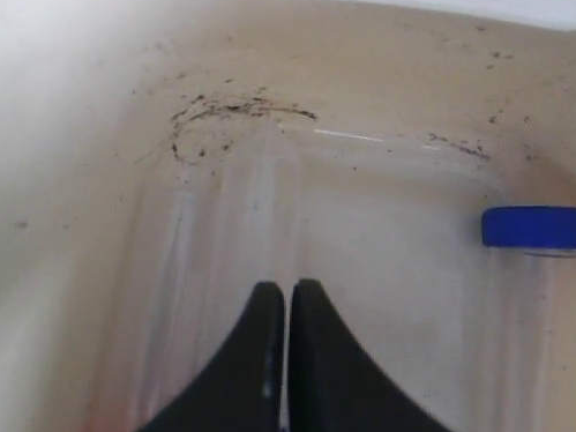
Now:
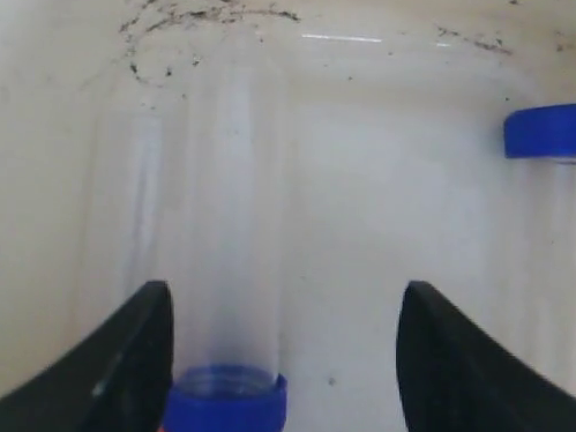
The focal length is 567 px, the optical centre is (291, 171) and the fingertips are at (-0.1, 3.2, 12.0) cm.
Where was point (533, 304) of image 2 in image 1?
[503, 373]
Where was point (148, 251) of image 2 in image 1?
[175, 308]
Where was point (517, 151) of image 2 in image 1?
[493, 241]
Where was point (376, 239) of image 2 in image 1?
[370, 307]
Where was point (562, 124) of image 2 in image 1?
[531, 221]
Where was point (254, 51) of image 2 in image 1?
[277, 141]
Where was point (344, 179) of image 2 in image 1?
[346, 254]
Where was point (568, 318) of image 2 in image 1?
[532, 388]
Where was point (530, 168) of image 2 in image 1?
[502, 255]
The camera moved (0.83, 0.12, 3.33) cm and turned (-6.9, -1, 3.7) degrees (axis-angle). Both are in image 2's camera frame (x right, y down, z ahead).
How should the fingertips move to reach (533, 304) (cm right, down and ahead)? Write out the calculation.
In image 1: (503, 373)
Lens distortion: small
With the camera's turn undone = (503, 373) rotated by (6.9, 1, -3.7) degrees = (517, 286)
Disparity in y = 286 − 304 = -18 px
Pixels from centre = 286 − 171 = 115 px
Depth = (focal length × move down − pixels from centre × move ahead) / disparity = (567 × 0.12 − 115 × 3.33) / (-18) = (68.04 − 382.95) / (-18) = -314.91 / (-18) = 17.5 cm
Right of the camera = (x − centre x) × depth / focal length = (533 − 291) × 17.5 / 567 = 7.5 cm
Down from the camera = (y − centre y) × depth / focal length = (304 − 171) × 17.5 / 567 = 4.1 cm
Offset = (right, down, depth) − fingertips = (7.5, 4.1, 17.5) − (-0.1, 3.2, 12.0) = (7.6, 0.9, 5.5) cm
Would closing now pinch that exact spot? no
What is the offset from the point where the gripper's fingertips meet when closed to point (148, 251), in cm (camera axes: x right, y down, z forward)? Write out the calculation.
In image 1: (175, 308)
Lens distortion: small
With the camera's turn undone = (175, 308) rotated by (6.9, 1, -3.7) degrees = (194, 244)
Disparity in x = 194 − 148 = 46 px
Pixels from centre = 194 − 291 = -97 px
Depth = (focal length × move right − pixels from centre × move ahead) / disparity = (567 × 0.83 − (-97) × 3.33) / 46 = (470.61 − (-323.01)) / 46 = 793.62 / 46 = 17.3 cm
Right of the camera = (x − centre x) × depth / focal length = (148 − 291) × 17.3 / 567 = -4.4 cm
Down from the camera = (y − centre y) × depth / focal length = (251 − 171) × 17.3 / 567 = 2.4 cm
Offset = (right, down, depth) − fingertips = (-4.4, 2.4, 17.3) − (-0.1, 3.2, 12.0) = (-4.3, -0.8, 5.3) cm
Would closing now pinch that exact spot? no
